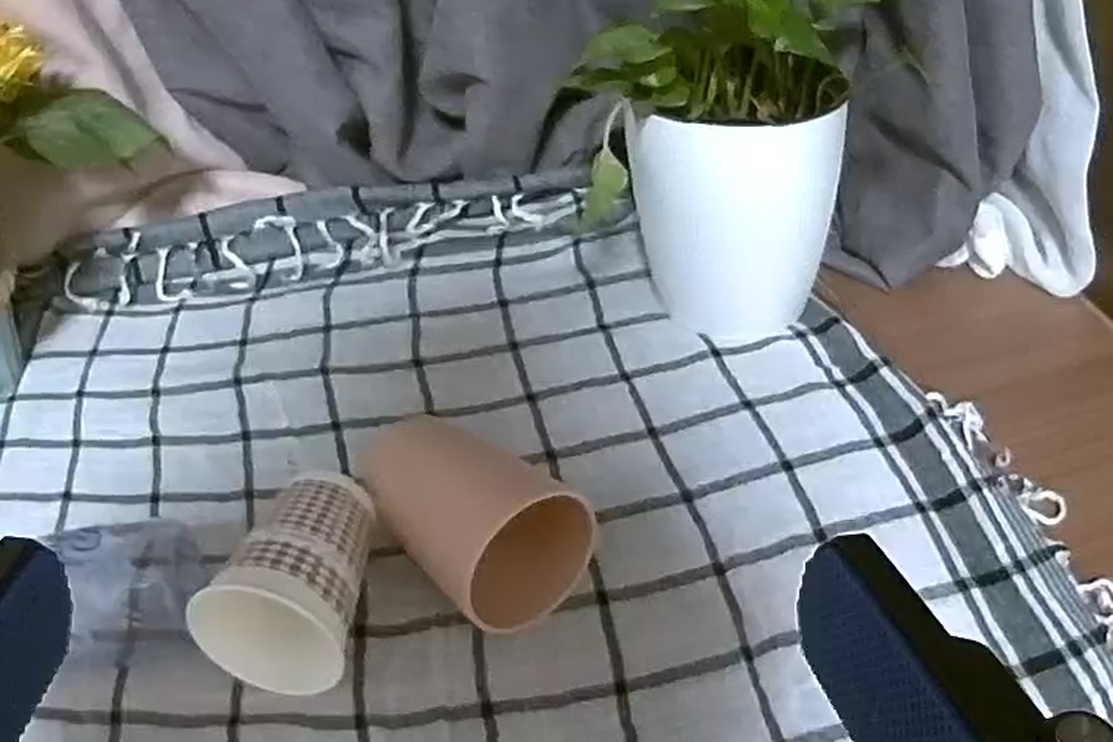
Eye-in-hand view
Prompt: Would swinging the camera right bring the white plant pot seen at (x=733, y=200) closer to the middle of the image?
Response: Yes

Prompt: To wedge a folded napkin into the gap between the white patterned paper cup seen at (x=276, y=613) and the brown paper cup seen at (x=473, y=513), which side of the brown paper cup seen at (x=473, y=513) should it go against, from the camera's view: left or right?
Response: Left

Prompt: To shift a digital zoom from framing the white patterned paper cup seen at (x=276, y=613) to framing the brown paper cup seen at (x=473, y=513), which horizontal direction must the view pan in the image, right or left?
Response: Right

